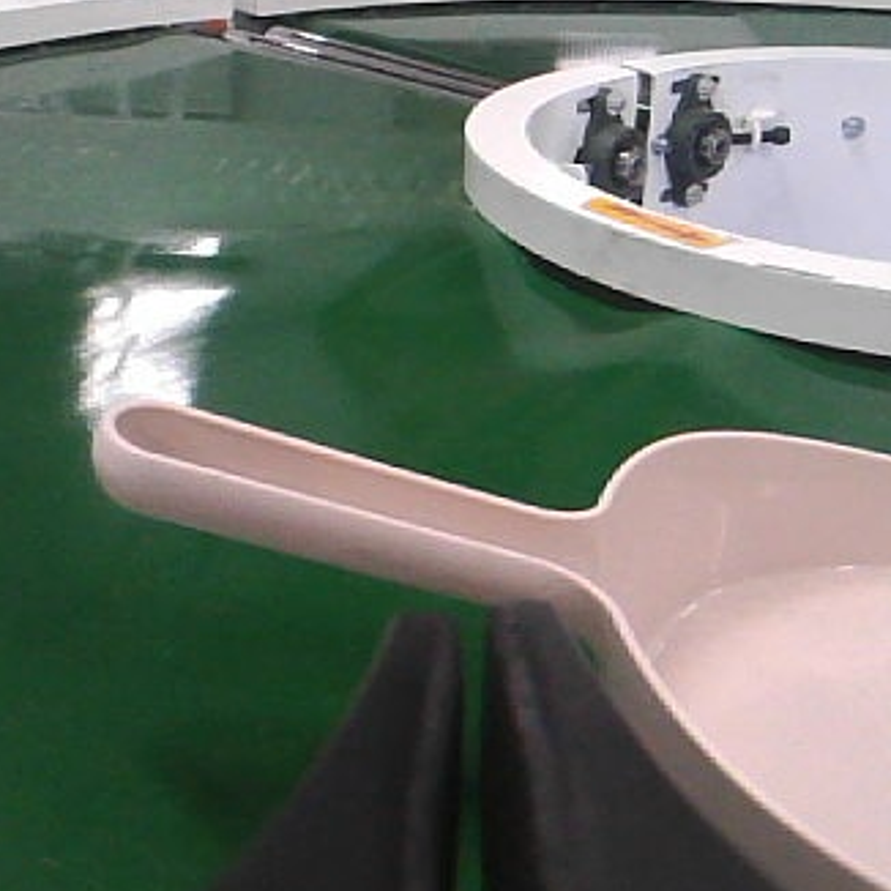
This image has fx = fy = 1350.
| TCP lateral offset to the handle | 5.4 centimetres left |
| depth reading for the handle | 31.2 centimetres |
